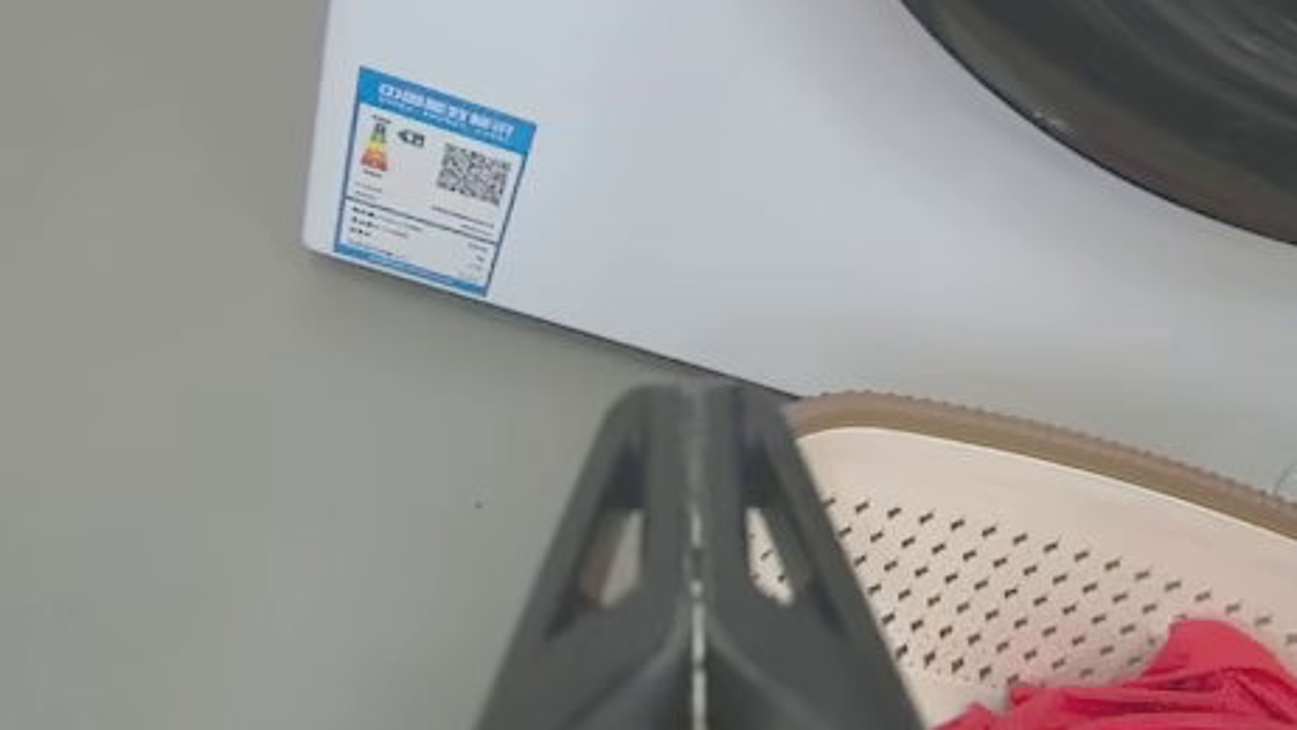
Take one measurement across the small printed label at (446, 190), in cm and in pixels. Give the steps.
Actual size ≈ 6.8 cm
Edges: (346, 160), (512, 211)
Size in pixels = √((512 - 346)² + (211 - 160)²) = 174 px
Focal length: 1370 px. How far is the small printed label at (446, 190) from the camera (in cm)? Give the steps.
Depth = focal length · actual size / size in pixels = 1370 · 6.8 / 174 = 53.5 cm
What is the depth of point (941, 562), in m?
0.526
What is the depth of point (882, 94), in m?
0.468
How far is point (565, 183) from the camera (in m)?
0.526
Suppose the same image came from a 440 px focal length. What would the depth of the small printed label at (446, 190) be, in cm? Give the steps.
Depth = focal length · actual size / size in pixels = 440 · 6.8 / 174 = 17.2 cm
